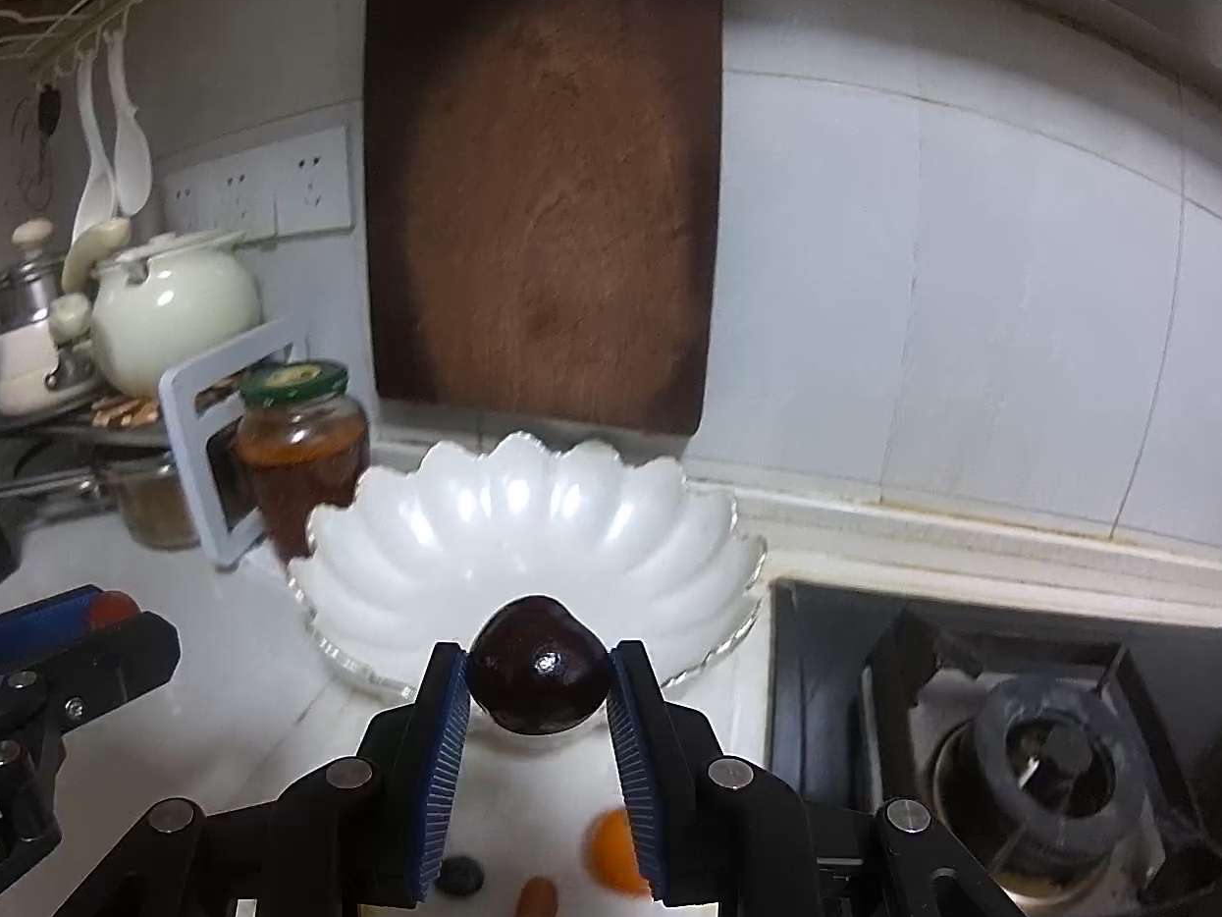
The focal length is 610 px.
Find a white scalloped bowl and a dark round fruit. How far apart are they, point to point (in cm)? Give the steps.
White scalloped bowl: at (646, 558), depth ≈ 43.2 cm
Dark round fruit: at (537, 669), depth ≈ 11.1 cm
Gap in the image plane ≈ 7.9 cm
Depth gap = 43.2 - 11.1 = 32.1 cm
Straight-line distance = √(gap in the image plane² + depth gap²) = √(7.9² + 32.1²) = 33.1 cm
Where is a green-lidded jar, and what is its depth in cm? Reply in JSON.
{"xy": [302, 443], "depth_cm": 39.6}
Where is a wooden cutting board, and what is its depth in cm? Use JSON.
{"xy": [542, 97], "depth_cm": 34.9}
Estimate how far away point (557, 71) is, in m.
0.34
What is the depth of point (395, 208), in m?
0.42
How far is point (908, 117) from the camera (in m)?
0.29
